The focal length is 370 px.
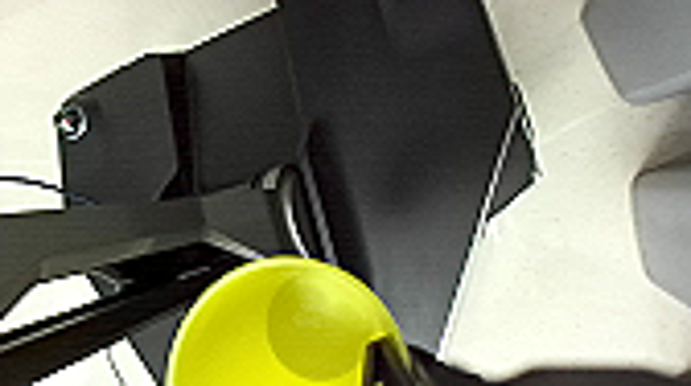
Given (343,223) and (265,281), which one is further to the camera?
(343,223)

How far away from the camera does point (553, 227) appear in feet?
2.151

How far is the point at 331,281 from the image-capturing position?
0.170m

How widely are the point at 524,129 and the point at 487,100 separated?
4.9 cm

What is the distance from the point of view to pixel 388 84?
1.405 feet

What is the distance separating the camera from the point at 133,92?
21.80 inches

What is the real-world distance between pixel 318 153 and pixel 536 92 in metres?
0.441

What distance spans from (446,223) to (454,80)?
15.9cm

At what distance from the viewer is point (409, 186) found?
403mm

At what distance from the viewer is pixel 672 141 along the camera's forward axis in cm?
60.1

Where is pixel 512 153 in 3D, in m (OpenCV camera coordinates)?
(0.174, -0.041, 0.386)

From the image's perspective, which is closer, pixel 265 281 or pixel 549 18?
pixel 265 281

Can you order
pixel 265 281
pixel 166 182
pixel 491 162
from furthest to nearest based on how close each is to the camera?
pixel 166 182, pixel 491 162, pixel 265 281

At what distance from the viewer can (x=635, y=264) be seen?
0.627 metres

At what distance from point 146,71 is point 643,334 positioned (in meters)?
0.911

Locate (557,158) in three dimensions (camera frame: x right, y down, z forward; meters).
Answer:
(0.370, -0.061, 0.646)

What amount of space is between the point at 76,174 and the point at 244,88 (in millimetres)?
303

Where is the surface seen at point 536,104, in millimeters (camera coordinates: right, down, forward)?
(335, -155, 649)

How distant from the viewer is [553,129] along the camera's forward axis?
25.37 inches

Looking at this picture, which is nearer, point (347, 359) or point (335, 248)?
point (347, 359)

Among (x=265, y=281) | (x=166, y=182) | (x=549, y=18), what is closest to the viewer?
(x=265, y=281)

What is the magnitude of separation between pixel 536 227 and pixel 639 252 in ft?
0.534

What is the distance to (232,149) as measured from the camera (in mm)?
522
